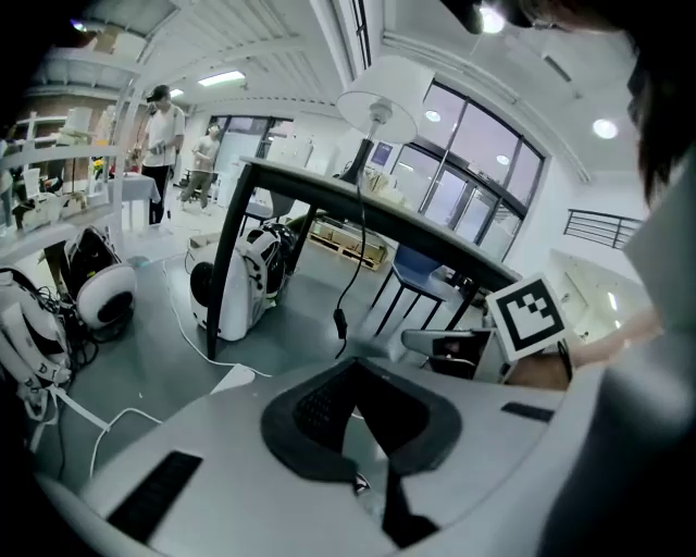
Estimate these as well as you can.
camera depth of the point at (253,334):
0.726 metres
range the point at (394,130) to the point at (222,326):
0.904 metres
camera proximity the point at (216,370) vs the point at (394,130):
the point at (394,130)
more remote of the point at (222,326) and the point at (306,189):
the point at (222,326)
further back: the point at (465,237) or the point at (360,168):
the point at (465,237)
